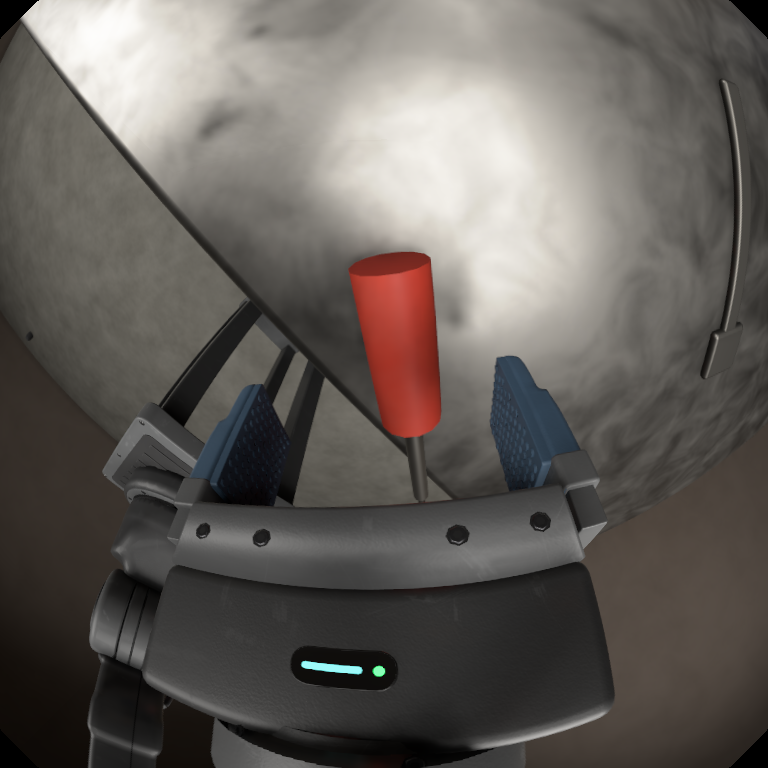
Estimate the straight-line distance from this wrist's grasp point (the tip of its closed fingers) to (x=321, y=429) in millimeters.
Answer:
1415

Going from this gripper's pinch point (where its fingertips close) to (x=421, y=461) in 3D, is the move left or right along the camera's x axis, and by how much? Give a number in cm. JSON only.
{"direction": "right", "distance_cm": 2.6}

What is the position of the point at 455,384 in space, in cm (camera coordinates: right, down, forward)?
(4.4, 0.0, 18.9)

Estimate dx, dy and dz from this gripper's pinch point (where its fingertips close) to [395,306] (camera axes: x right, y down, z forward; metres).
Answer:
(0.006, -0.040, -0.010)

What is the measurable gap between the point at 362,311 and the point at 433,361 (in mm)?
42

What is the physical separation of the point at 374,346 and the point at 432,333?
2.7 cm

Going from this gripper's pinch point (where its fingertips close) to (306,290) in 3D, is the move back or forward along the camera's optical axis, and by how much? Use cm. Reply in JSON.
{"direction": "forward", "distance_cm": 2.2}

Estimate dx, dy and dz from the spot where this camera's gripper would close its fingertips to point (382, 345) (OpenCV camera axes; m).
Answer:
(0.001, -0.026, 0.004)

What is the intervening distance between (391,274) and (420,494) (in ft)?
0.559

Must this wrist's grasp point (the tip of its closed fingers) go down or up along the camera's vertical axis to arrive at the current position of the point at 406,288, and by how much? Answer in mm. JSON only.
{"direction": "up", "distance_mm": 46}

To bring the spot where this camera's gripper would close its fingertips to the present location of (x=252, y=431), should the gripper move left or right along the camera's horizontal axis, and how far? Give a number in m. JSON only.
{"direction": "left", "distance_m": 0.049}

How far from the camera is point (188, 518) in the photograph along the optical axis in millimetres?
66

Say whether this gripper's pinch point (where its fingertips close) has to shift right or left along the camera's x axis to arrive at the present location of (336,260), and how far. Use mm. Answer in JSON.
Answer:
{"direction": "left", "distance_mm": 22}

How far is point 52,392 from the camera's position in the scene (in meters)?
1.312

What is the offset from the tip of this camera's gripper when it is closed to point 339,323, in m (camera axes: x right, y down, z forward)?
(-0.023, -0.042, 0.034)

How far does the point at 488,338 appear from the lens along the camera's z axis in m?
0.169

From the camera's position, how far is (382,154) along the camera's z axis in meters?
0.111

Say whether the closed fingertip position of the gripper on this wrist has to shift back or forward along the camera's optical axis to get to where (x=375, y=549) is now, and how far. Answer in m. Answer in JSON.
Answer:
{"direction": "back", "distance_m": 0.074}

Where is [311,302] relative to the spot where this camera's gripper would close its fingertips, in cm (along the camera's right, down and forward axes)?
(-3.7, -5.2, 2.6)

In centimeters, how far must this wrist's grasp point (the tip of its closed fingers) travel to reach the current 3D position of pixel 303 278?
7.7
